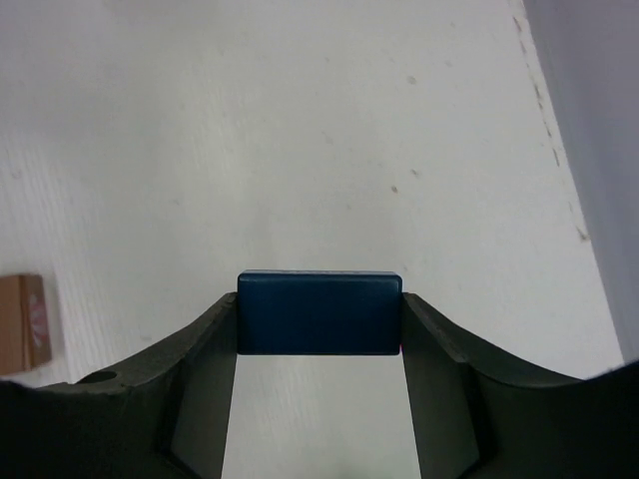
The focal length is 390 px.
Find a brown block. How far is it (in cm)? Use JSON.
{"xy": [25, 346], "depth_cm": 23.2}
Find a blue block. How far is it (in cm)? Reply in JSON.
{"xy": [294, 311], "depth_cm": 13.9}
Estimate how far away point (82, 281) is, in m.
0.270
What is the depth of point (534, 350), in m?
0.366
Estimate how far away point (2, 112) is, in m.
0.267
